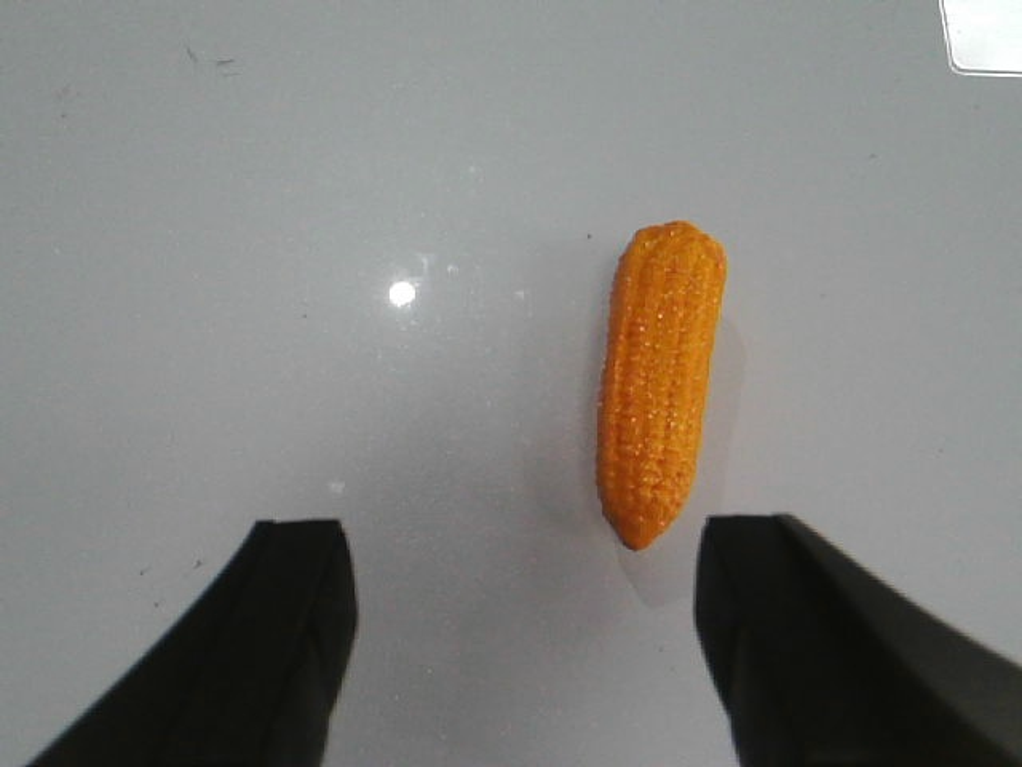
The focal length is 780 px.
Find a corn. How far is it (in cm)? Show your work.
Location: (673, 270)
Opposite edges: (628, 546), (678, 223)
Span in pixels = sqrt((678 - 628)^2 + (546 - 223)^2) = 327 px
Actual span ≈ 13.4 cm
Distance = focal length * actual span / span in pixels = 780 * 13.4 / 327 = 32.0 cm
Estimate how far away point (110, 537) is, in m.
0.331
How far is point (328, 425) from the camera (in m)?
0.346
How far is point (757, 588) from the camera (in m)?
0.093
